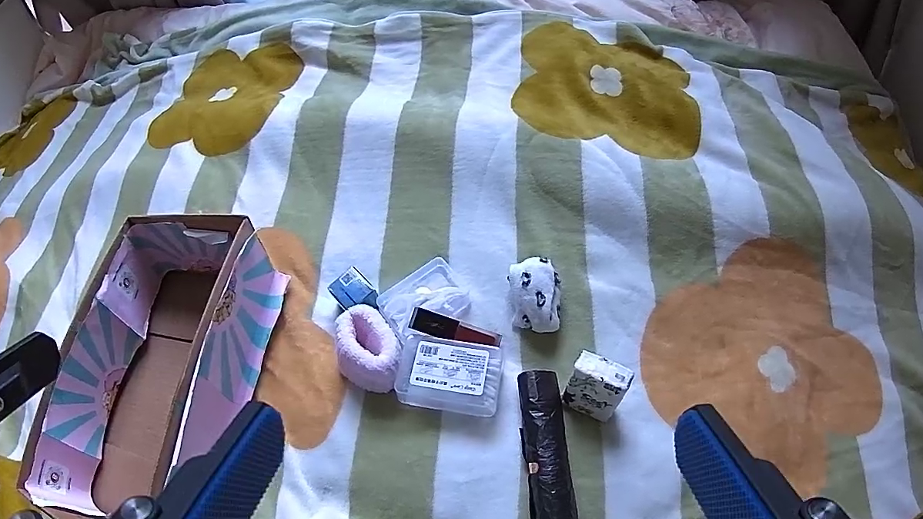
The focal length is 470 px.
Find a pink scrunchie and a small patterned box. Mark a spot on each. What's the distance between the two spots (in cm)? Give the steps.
Pink scrunchie: pixel (364, 348), depth: about 40.6 cm
Small patterned box: pixel (597, 383), depth: about 35.6 cm
Gap in the image plane: about 19.6 cm
Depth gap = 40.6 - 35.6 = 5.0 cm
Distance = sqrt(gap in the image plane^2 + depth gap^2) = sqrt(19.6^2 + 5.0^2) = 20.2 cm
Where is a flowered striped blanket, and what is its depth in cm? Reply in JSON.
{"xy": [443, 179], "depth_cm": 51.1}
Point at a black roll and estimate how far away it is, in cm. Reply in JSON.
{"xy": [547, 454], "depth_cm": 35.8}
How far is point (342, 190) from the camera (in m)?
0.52
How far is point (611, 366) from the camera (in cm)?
36.0
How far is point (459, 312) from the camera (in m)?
0.45
